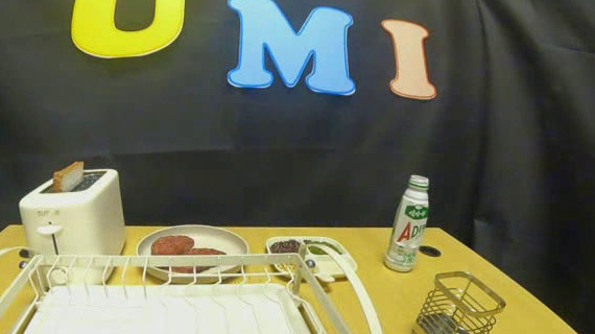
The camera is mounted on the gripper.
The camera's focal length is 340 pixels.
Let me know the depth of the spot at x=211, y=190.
818 mm
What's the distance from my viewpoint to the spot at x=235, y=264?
458 mm
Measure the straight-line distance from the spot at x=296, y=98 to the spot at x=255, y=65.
143 mm
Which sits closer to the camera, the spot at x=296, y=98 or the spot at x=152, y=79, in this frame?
the spot at x=152, y=79
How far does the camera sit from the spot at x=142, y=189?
754 mm
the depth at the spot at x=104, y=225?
453 mm
